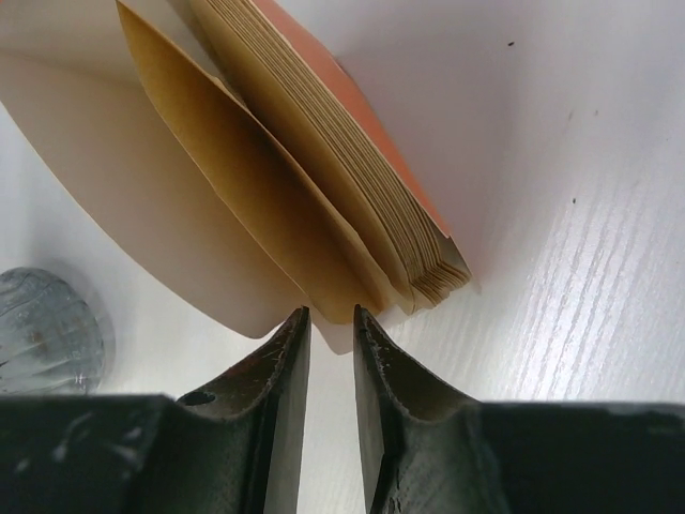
I'd like the distance from the camera to the spot at pixel (284, 352).
Roughly 100 mm from the viewpoint.
What's the 3D distance the spot at pixel (355, 181) to the spot at pixel (369, 186)?
approx 4 mm
Check: the spot at pixel (654, 109) nearer than 70 mm to camera? (yes/no)
No.
